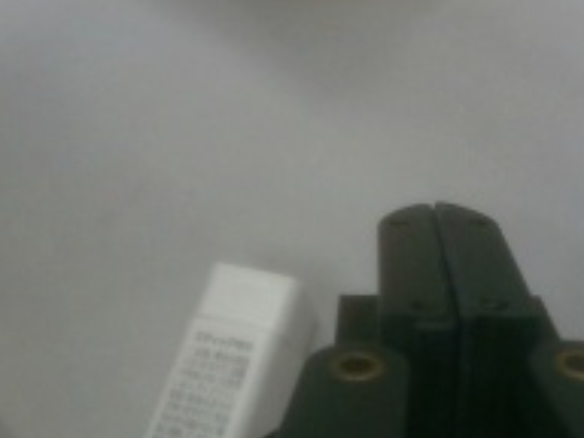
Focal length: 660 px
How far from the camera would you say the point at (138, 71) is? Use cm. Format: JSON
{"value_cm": 19.3}

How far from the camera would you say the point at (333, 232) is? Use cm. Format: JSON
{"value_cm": 15.6}

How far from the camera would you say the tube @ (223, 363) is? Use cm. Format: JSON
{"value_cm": 12.5}

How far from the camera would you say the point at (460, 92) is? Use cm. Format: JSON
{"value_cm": 16.6}

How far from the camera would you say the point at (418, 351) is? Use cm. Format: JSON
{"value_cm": 7.5}

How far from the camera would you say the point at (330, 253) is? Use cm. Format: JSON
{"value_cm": 15.4}

